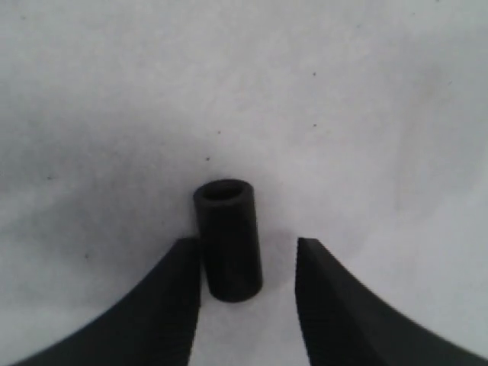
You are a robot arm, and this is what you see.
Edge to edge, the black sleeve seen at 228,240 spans 1.7 cm.
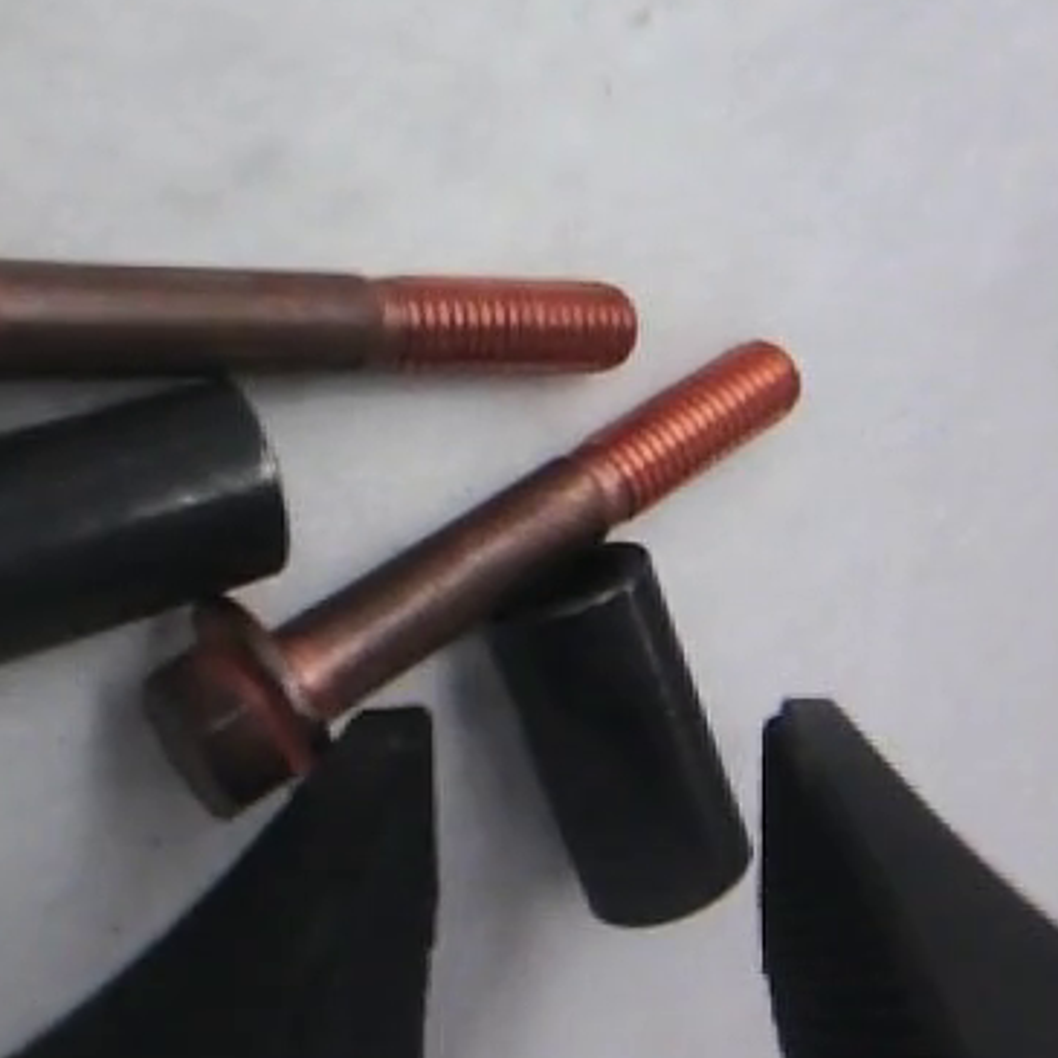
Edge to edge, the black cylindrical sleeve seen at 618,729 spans 1.7 cm.
